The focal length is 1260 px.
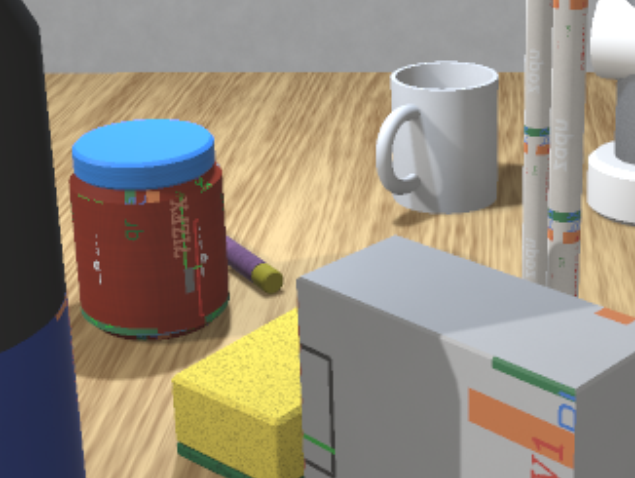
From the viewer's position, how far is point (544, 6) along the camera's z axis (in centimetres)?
45.0

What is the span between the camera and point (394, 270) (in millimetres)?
354

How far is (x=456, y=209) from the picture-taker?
2.676 ft

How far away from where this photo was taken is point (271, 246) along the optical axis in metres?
0.78

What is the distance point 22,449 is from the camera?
0.34 m

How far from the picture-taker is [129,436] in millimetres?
581
